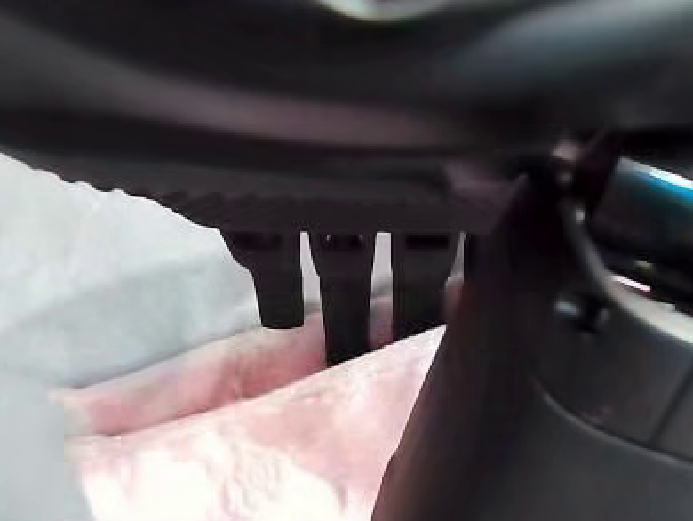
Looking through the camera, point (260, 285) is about 170 mm away.
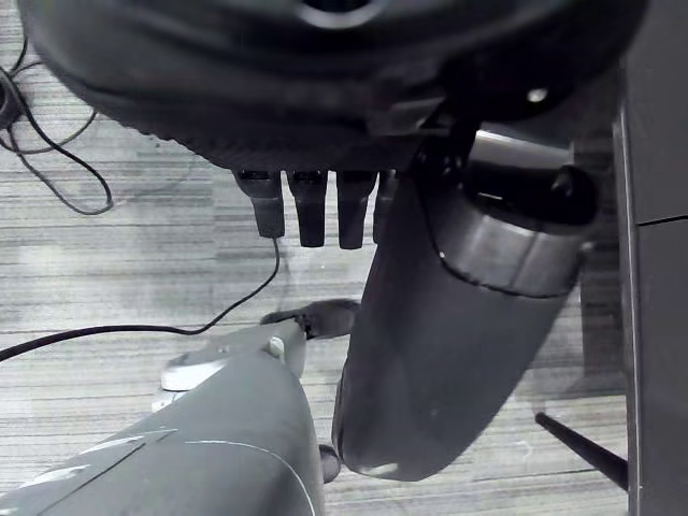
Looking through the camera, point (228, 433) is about 151 mm away.
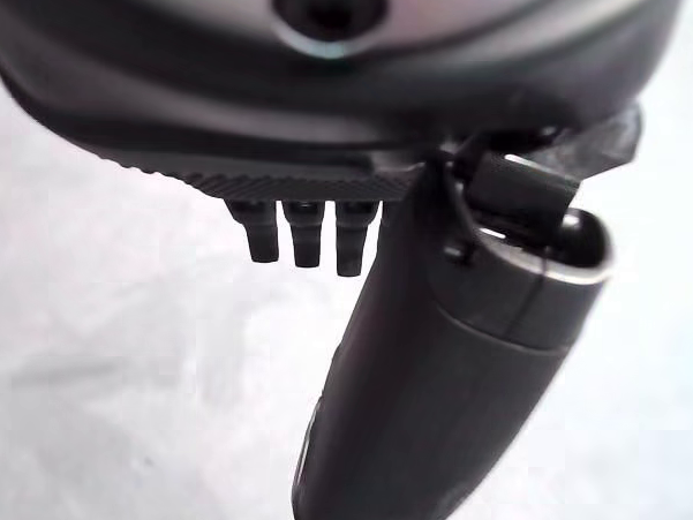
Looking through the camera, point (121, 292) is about 368 mm away.
